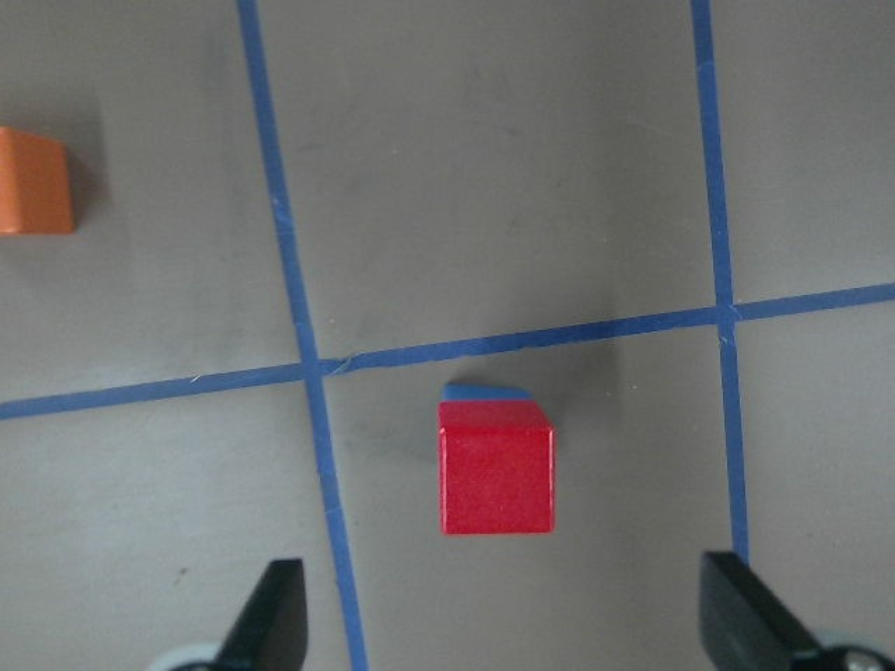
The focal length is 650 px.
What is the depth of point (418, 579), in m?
0.39
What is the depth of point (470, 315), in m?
0.36
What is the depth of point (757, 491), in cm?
38.4
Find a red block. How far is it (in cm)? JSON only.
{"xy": [495, 443], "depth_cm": 27.6}
